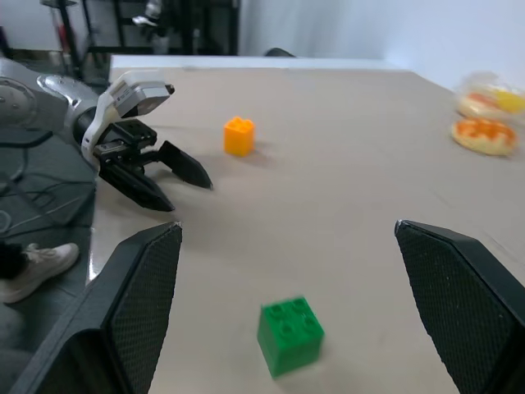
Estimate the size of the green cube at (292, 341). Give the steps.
Actual size ≈ 4.5 cm
Endpoints: (278, 302), (302, 366)
Size in pixels = √((302 − 278)² + (366 − 302)²) = 68 px
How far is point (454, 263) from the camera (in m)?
0.073
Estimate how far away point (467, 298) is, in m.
0.069
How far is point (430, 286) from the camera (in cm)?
8.4
